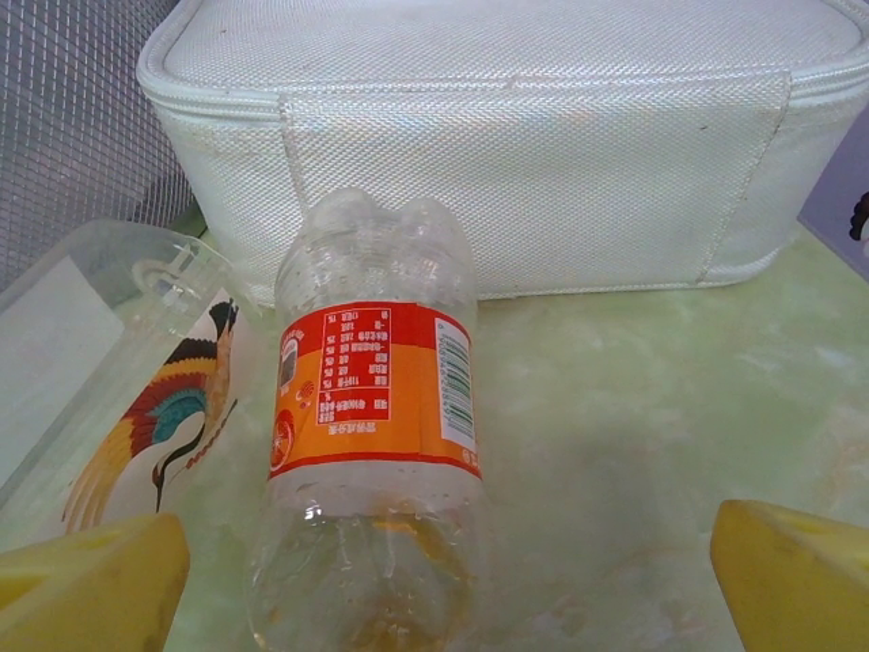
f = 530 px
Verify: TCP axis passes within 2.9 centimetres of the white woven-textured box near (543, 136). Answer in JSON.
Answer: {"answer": false}
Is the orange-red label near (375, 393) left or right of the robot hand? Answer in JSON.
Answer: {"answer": "left"}
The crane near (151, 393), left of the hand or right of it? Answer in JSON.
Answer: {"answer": "left"}
